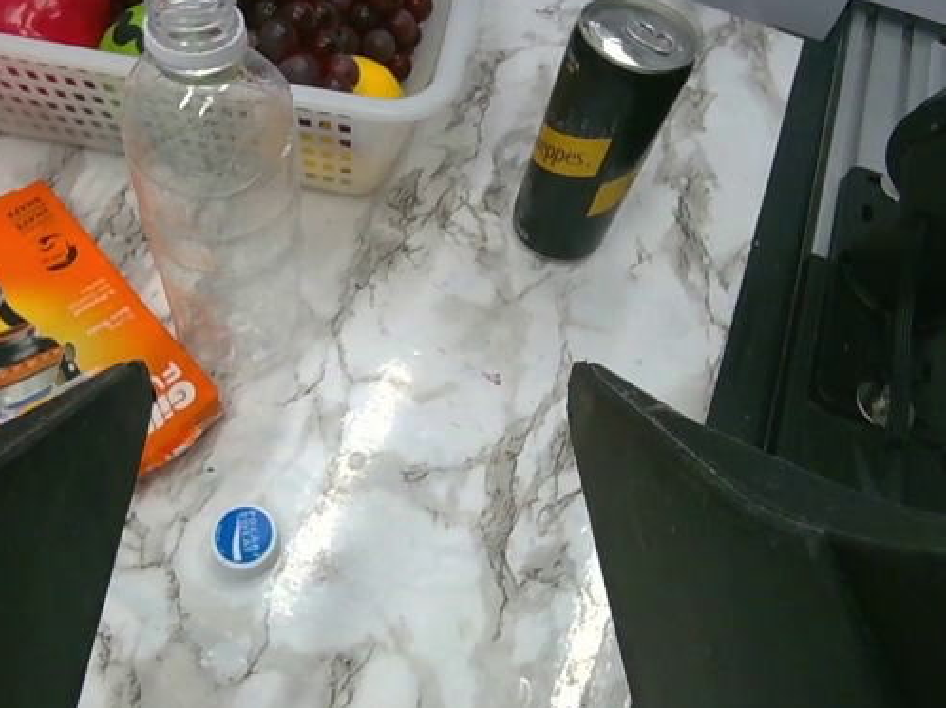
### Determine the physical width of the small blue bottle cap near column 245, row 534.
2.7 cm.

